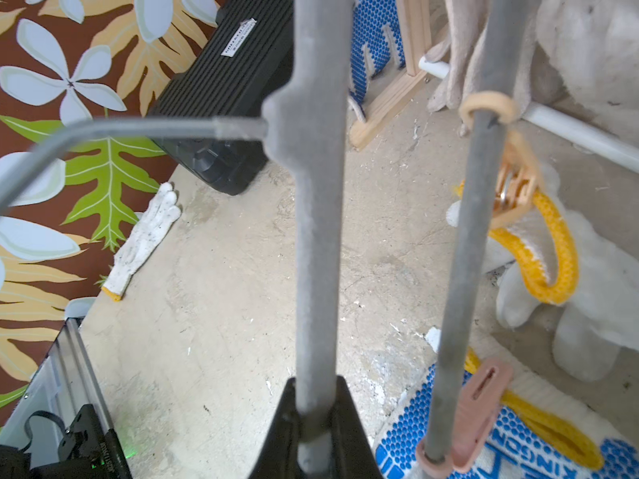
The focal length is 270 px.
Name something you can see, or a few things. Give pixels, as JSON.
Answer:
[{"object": "grey hanger", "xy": [318, 248]}, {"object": "pink clip", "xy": [477, 409]}]

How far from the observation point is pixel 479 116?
0.08m

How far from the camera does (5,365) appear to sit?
1.515 ft

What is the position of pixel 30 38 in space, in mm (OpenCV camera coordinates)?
(-412, -267, 370)

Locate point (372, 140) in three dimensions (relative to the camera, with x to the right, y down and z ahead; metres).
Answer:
(0.062, -0.110, 0.323)

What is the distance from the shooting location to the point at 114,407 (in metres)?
0.37

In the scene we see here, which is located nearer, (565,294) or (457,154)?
(565,294)

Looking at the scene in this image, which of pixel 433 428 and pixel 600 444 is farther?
pixel 600 444

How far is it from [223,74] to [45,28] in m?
0.26

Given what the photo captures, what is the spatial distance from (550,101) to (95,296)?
2.506 feet

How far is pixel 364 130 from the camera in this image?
12.55 inches

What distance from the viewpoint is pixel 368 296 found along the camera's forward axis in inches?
10.24

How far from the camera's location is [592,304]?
0.17 m

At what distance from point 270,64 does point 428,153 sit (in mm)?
228

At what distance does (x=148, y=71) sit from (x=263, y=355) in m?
0.52

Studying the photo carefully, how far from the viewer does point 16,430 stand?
0.46m

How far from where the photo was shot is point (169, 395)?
13.09 inches

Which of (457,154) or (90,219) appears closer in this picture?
(457,154)
